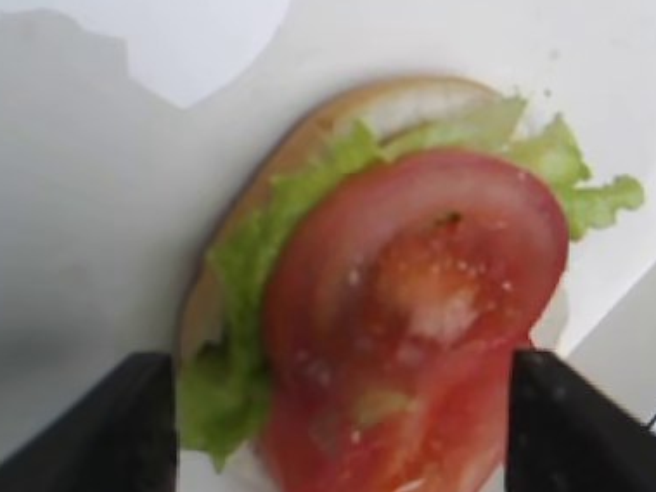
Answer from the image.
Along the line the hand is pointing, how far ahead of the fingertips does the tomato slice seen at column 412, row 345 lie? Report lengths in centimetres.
2.6
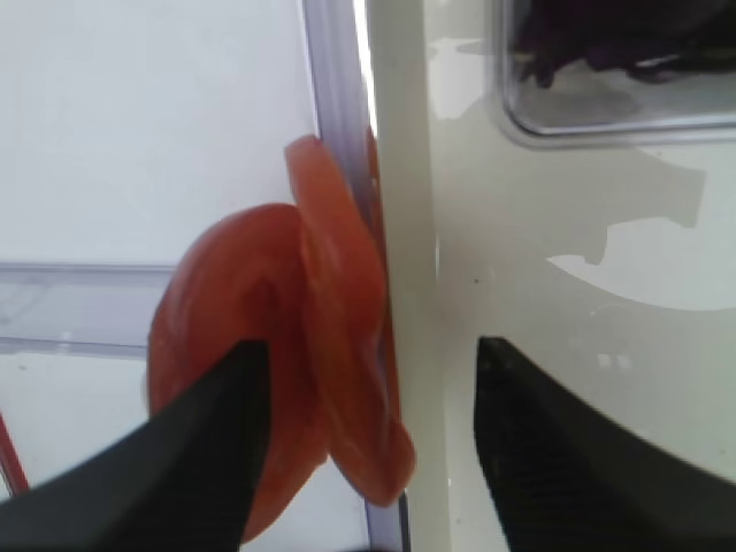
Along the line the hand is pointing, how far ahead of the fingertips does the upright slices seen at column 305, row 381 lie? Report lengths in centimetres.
1.9
